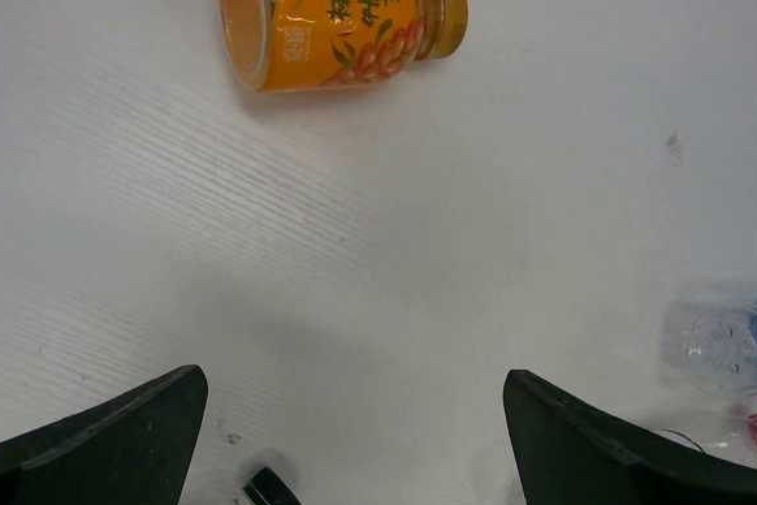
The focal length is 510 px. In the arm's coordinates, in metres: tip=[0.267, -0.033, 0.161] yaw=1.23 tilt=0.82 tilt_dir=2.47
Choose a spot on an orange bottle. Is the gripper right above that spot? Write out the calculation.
Orange bottle: at (288, 44)
Going straight down, the gripper lands at: (277, 321)
Error right in the picture ≈ -0.004 m
Error up in the picture ≈ 0.123 m
Picture right, in the arm's axes = (cos(yaw), sin(yaw)) = (cos(1.23), sin(1.23)) = (0.334, 0.942)
Picture up, in the arm's axes = (-sin(yaw), cos(yaw)) = (-0.942, 0.334)
Move = error right × picture right + error up × picture up = -0.004 × (0.334, 0.942) + 0.123 × (-0.942, 0.334) = (-0.117, 0.037) m
Target = tip + move = (0.267, -0.033) + (-0.117, 0.037) = (0.150, 0.004) m
Distance to move = √((-0.117)² + 0.037²) = 0.123 m
Lined up (within 0.02 m)? 0.123 ≥ 0.02, so no
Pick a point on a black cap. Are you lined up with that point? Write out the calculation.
Black cap: at (267, 491)
Going straight down, the gripper lands at: (277, 321)
Error right in the picture ≈ -0.010 m
Error up in the picture ≈ -0.091 m
Picture right, in the arm's axes = (cos(yaw), sin(yaw)) = (cos(1.23), sin(1.23)) = (0.334, 0.942)
Picture up, in the arm's axes = (-sin(yaw), cos(yaw)) = (-0.942, 0.334)
Move = error right × picture right + error up × picture up = -0.010 × (0.334, 0.942) + (-0.091) × (-0.942, 0.334) = (0.082, -0.040) m
Target = tip + move = (0.267, -0.033) + (0.082, -0.040) = (0.349, -0.073) m
Distance to move = √(0.082² + (-0.040)²) = 0.091 m
Lined up (within 0.02 m)? 0.091 ≥ 0.02, so no
